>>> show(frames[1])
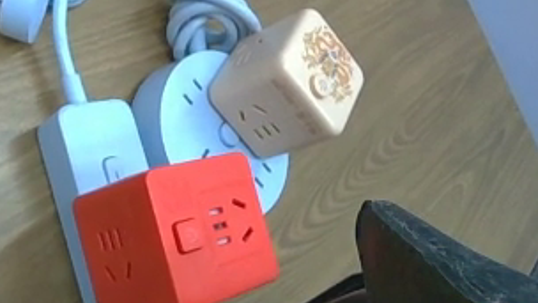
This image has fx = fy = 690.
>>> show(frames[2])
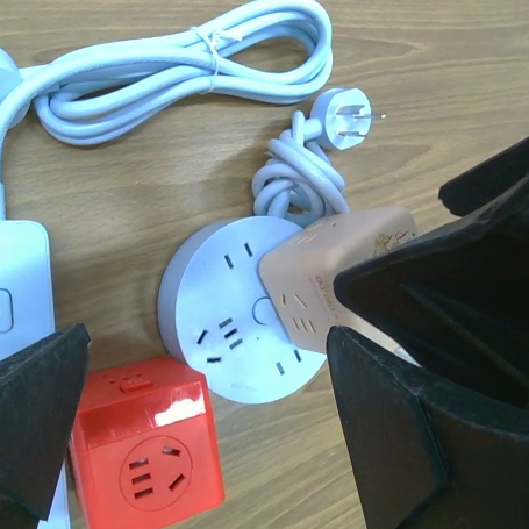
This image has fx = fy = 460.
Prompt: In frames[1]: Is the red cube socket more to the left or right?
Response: left

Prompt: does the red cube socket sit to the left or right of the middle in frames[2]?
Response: left

